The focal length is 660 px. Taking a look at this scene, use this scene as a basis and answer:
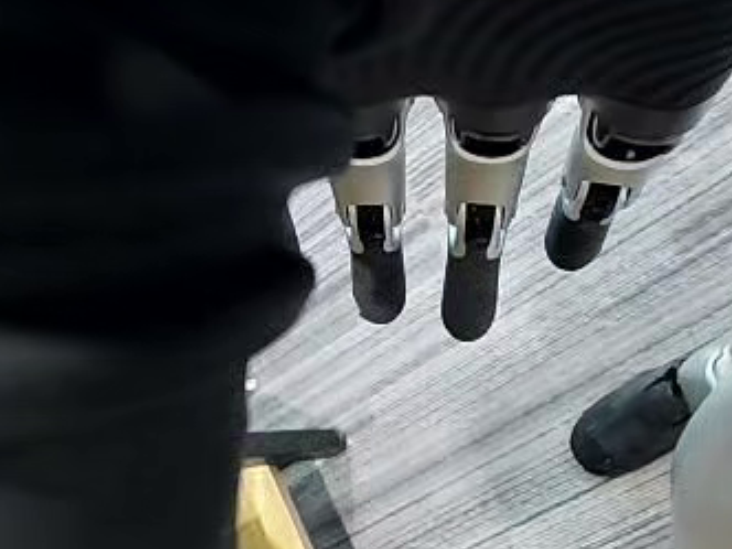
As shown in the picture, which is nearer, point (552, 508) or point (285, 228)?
point (285, 228)

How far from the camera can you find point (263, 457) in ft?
1.80

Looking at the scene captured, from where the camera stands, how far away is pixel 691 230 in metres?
0.53

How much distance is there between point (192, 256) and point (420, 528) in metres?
0.59

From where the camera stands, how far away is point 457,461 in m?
0.59

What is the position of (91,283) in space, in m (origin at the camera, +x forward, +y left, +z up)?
(0.052, 0.020, -0.001)

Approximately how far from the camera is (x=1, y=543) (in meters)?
0.05

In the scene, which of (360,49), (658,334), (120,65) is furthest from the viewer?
(658,334)

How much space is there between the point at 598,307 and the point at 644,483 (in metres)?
0.15

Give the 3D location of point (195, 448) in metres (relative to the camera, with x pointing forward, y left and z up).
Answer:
(0.062, 0.016, -0.016)

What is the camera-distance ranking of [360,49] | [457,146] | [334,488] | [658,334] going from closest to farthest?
[360,49]
[457,146]
[658,334]
[334,488]

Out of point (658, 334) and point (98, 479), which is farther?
point (658, 334)

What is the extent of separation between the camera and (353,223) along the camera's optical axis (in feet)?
0.53

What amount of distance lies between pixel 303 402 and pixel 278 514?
0.14m

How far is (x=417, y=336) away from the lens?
62.4 centimetres

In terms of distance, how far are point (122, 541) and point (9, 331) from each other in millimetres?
21

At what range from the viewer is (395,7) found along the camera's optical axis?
6.7cm

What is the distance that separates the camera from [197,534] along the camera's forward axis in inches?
2.54

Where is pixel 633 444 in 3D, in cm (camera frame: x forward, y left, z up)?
(49.6, -21.1, -13.3)

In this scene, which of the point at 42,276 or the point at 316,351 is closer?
the point at 42,276

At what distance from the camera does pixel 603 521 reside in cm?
51.8
